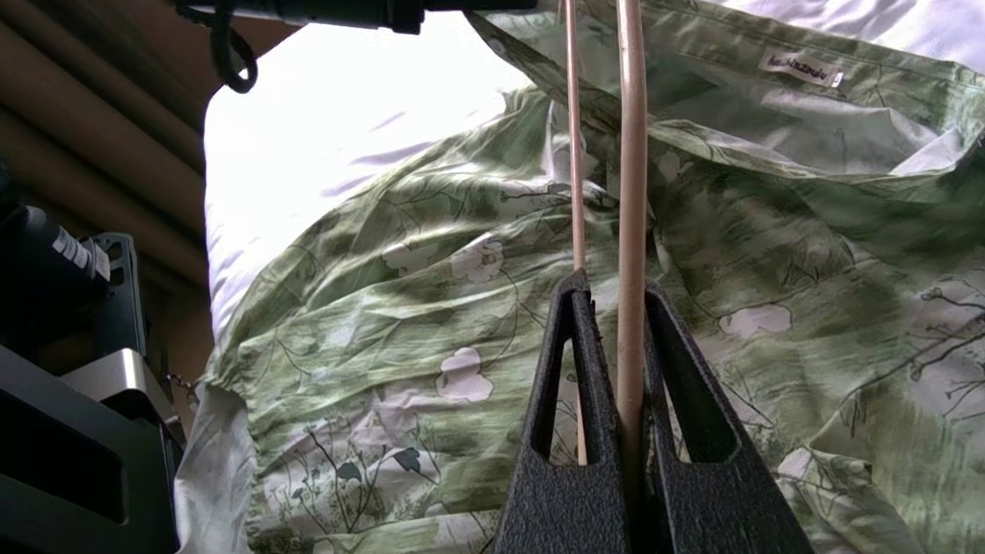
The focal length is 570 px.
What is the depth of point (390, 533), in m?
0.354
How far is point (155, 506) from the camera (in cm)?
45.4
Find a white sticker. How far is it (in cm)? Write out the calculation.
Location: (798, 65)
Edges: (763, 56), (842, 78)
Span in pixels = sqrt((842 - 763)^2 + (78 - 56)^2) = 82 px
Real span: about 5.3 cm
Depth = focal length * real span / span in pixels = 570 * 5.3 / 82 = 36.8 cm
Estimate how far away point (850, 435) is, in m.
0.293
